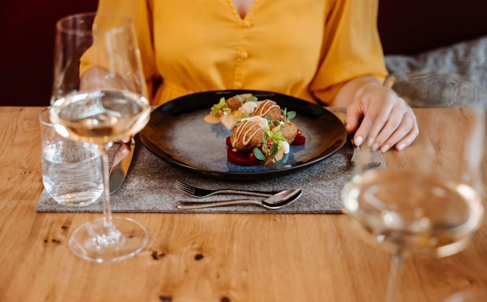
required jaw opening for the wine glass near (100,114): 0.098 m
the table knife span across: 0.021 m
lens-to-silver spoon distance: 0.869 m
